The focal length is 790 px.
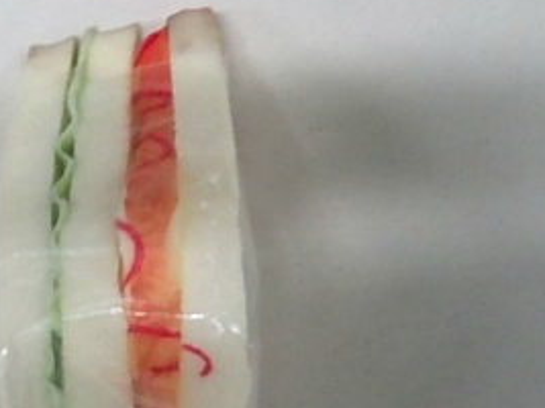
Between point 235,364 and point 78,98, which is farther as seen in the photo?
point 78,98

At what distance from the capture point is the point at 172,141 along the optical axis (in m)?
0.15

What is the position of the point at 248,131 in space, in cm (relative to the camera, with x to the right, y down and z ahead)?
(-0.7, -1.8, 20.1)

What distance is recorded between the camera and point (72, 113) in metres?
0.15

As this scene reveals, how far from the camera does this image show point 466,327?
0.713 ft

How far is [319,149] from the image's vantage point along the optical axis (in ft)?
0.67

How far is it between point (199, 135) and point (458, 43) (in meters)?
0.08

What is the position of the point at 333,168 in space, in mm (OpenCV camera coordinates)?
(15, -9, 205)

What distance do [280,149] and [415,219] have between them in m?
0.04

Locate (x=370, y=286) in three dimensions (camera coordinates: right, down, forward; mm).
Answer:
(25, 22, 213)

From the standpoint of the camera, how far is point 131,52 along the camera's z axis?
0.17 meters

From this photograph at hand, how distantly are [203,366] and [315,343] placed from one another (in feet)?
0.31

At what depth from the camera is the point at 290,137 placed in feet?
0.66

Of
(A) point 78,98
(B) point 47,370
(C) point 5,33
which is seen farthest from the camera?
(C) point 5,33

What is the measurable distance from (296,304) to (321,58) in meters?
0.06

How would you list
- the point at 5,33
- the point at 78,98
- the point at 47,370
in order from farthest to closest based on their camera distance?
the point at 5,33
the point at 78,98
the point at 47,370

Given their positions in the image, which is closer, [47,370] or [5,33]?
[47,370]

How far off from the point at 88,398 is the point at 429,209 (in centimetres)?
11.4

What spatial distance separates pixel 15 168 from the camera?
0.14 meters

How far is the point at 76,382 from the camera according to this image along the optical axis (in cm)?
12.3

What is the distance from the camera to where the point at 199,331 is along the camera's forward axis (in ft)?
0.41

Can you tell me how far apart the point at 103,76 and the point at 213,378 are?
2.74 inches
